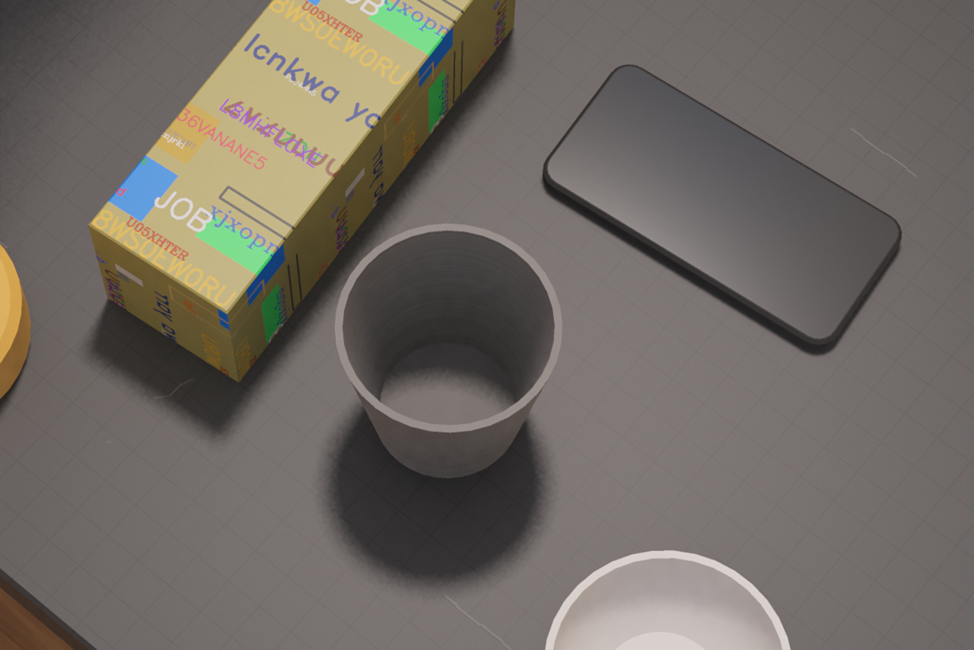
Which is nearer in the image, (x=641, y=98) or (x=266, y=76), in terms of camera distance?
(x=266, y=76)

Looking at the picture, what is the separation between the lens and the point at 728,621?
1061 mm

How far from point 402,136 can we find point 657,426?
6.37 inches

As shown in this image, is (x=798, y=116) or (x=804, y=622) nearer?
(x=804, y=622)

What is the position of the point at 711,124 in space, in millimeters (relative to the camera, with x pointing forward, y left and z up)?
(1158, -97, 87)

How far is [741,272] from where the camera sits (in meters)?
1.130

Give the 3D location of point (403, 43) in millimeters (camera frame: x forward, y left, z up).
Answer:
(1098, 34, 115)

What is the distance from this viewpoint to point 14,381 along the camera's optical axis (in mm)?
1108

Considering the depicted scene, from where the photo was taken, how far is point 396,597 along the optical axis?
1.079m

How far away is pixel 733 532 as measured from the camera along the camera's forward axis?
109.3 cm

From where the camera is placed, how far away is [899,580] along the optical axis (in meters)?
1.086

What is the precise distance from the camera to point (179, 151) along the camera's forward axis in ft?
3.529

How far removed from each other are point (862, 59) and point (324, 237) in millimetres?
257

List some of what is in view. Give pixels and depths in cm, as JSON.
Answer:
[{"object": "cup", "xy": [448, 344], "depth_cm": 111.9}]

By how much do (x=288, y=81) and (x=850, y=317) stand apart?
0.255 metres

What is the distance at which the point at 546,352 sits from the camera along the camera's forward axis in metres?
1.044

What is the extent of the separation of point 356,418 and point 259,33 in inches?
6.43
